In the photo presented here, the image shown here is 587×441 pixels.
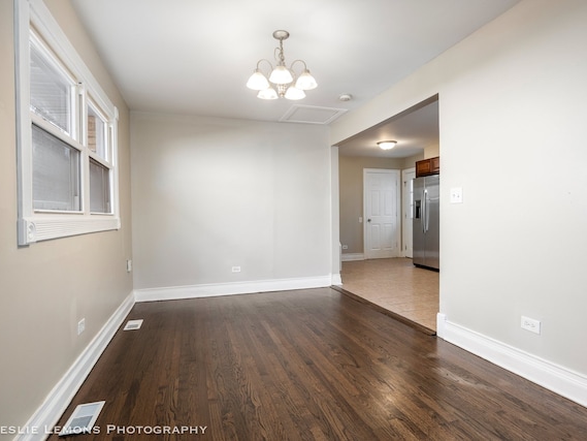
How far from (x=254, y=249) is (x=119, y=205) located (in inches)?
75.6

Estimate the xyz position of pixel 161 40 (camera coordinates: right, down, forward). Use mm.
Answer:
(-1055, -1441, 2703)

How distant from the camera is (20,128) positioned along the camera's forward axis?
156 cm

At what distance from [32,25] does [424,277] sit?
5.80 metres

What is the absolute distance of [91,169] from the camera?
2.89 meters

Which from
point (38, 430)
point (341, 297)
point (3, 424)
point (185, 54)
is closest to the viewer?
point (3, 424)

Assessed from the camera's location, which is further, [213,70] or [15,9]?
[213,70]

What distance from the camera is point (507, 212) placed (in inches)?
92.7

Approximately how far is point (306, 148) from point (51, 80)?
3.53 m

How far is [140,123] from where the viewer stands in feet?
14.8

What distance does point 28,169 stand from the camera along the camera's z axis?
1647 mm

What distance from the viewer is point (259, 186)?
16.3 feet

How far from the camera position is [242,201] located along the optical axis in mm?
4905

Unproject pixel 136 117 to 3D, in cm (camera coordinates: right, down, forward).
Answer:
(-208, -137, 450)

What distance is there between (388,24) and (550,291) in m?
2.18

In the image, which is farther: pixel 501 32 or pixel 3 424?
pixel 501 32

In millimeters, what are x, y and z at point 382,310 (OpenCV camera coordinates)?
(1044, 1052, 3842)

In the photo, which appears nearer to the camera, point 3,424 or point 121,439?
point 3,424

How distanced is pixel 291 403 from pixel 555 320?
1737mm

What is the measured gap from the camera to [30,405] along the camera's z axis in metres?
1.62

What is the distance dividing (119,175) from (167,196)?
900mm

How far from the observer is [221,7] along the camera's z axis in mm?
2268

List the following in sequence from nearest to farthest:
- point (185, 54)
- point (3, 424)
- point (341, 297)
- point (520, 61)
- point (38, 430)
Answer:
1. point (3, 424)
2. point (38, 430)
3. point (520, 61)
4. point (185, 54)
5. point (341, 297)
